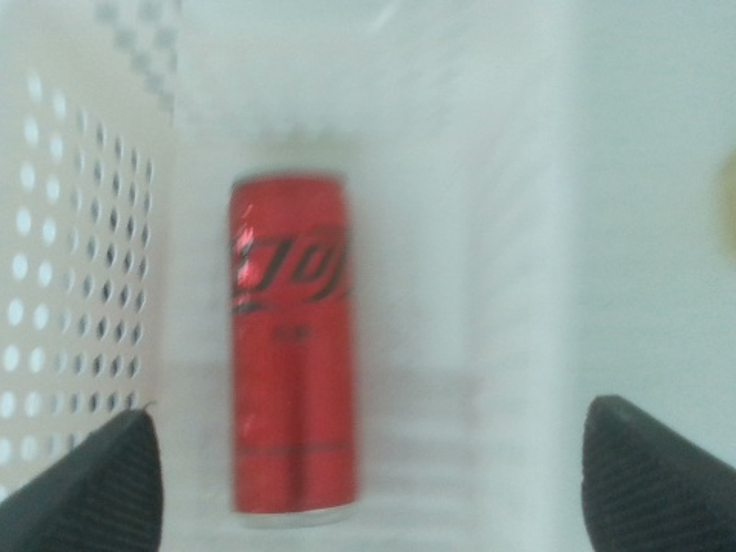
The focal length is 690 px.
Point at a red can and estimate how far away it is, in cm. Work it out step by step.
Position in the image: (293, 345)
Opposite edges: (287, 171), (296, 511)
Size in pixels = sqrt((296 - 287)**2 + (511 - 171)**2) = 340 px
True size ~ 13.0 cm
Distance = focal length * true size / size in pixels = 690 * 13.0 / 340 = 26.4 cm
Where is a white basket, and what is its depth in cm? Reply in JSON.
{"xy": [59, 307], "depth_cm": 23.5}
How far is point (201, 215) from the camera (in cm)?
32.3
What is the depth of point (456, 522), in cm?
30.2
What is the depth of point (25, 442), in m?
0.217
